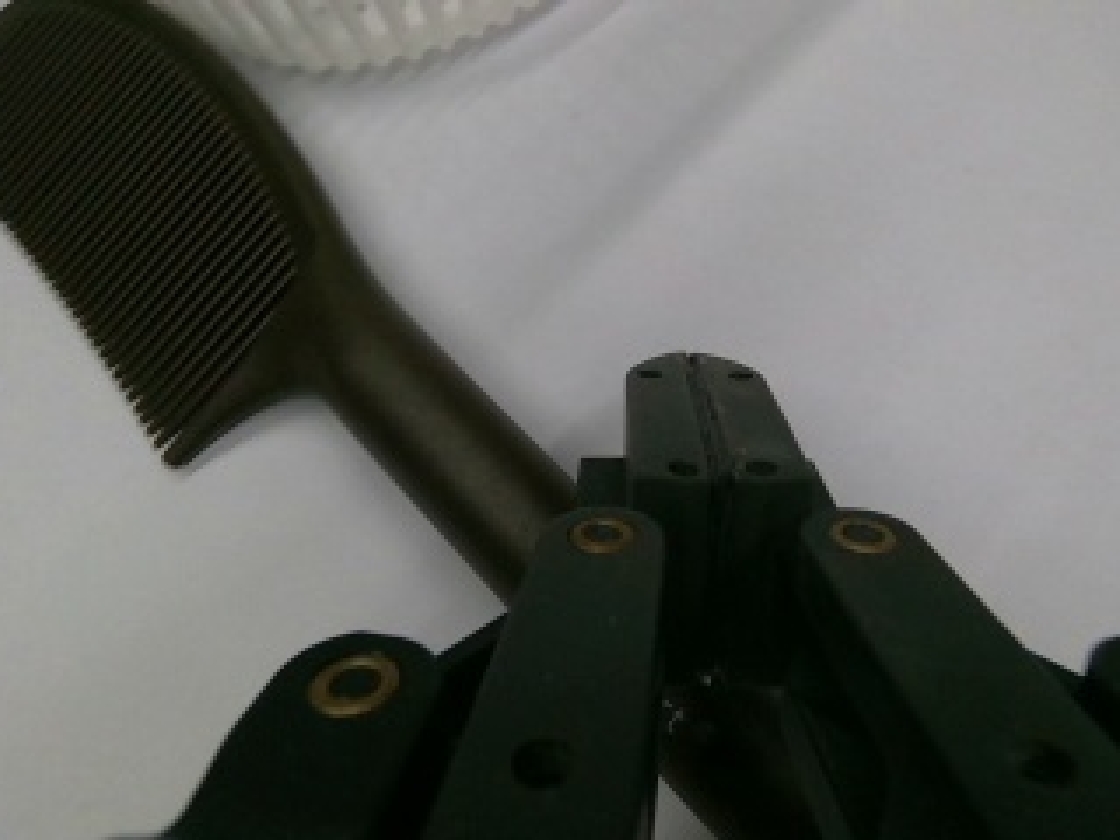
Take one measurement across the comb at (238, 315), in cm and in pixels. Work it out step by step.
Physical span ≈ 4.5 cm
Edge pixels: (135, 400), (341, 232)
Span in the image = √((341 − 135)² + (400 − 232)²) = 266 px
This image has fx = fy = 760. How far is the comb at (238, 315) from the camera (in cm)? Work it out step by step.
Distance = focal length × physical span / span in the image = 760 × 4.5 / 266 = 12.9 cm
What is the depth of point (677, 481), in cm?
7.7
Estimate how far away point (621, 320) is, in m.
0.128
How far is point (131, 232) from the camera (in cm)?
13.6
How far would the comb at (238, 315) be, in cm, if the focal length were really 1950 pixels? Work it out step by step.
Distance = focal length × physical span / span in the image = 1950 × 4.5 / 266 = 33.0 cm
